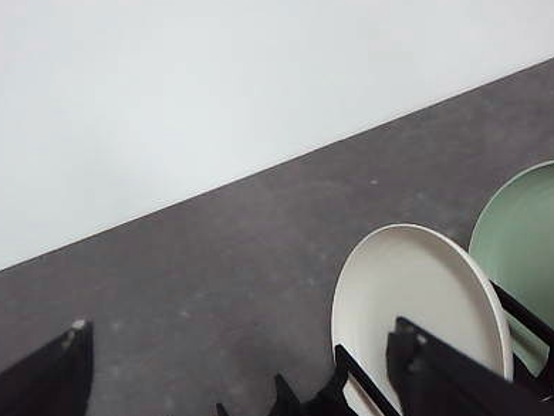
The depth of the spot at pixel column 201, row 181 is ninety-four centimetres.
The photo places the spot at pixel column 110, row 110 at a depth of eighty-three centimetres.
In the comparison between the spot at pixel column 112, row 210 and the cream-white plate near column 409, row 304, the closer to the camera is the cream-white plate near column 409, row 304.
Ranking the spot at pixel column 95, row 131 and the spot at pixel column 546, row 259 by depth, the farther comes out as the spot at pixel column 95, row 131.
The spot at pixel column 218, row 74 lies at roughly eighty-seven centimetres from the camera.
Measured in 3D, the distance from the spot at pixel column 9, row 193 to the cream-white plate near column 409, row 304 is fifty-four centimetres.
